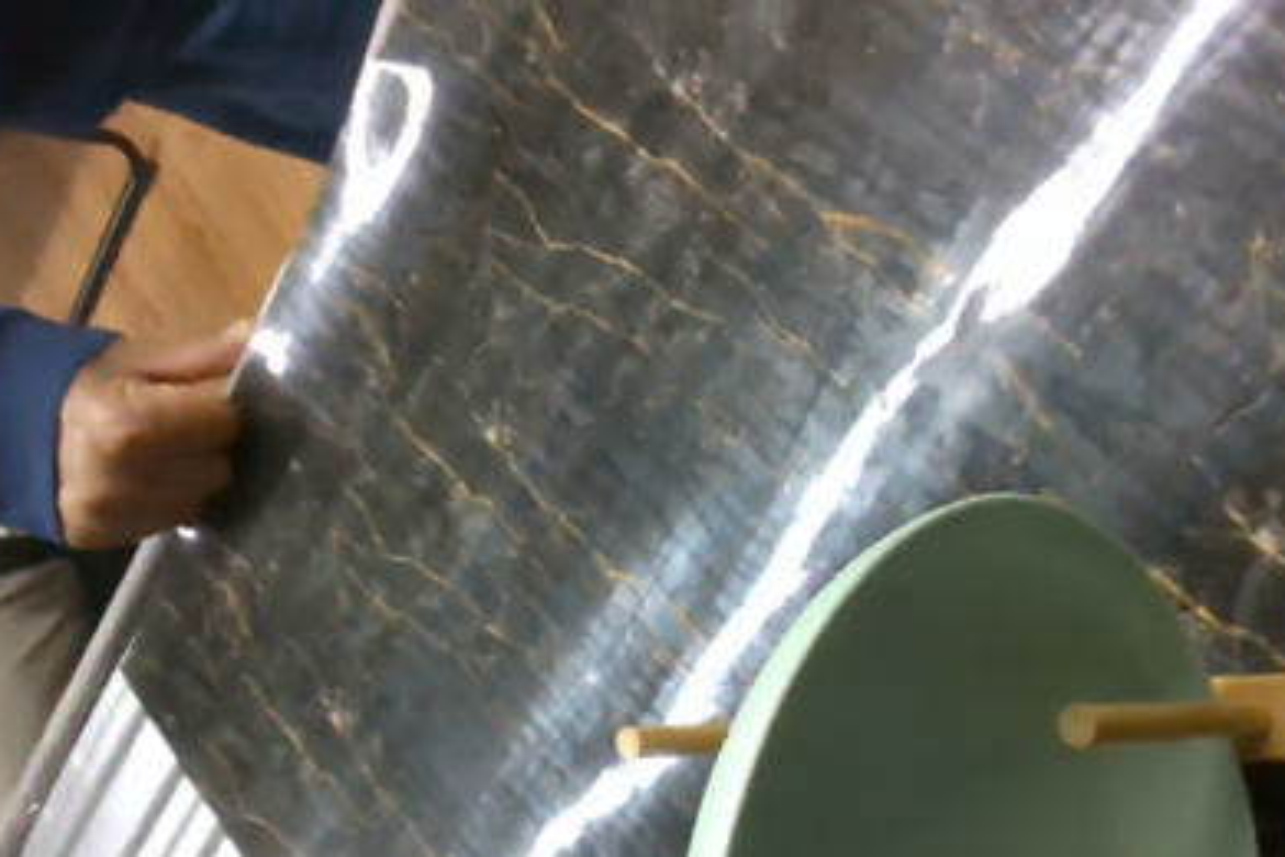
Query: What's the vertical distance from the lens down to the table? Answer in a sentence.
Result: It's 0.399 metres up.
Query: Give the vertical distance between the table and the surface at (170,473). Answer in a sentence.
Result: It's 0.035 metres up.
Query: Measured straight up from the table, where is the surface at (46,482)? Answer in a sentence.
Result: Its height is 0.074 metres.
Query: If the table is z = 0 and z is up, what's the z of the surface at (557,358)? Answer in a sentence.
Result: It's 0.000 metres up.
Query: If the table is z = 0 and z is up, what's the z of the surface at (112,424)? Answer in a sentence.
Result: It's 0.063 metres up.
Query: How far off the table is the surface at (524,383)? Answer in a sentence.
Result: Its height is 0.000 metres.
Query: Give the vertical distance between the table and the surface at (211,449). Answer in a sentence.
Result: It's 0.020 metres up.
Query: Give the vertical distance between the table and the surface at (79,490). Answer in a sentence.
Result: It's 0.065 metres up.
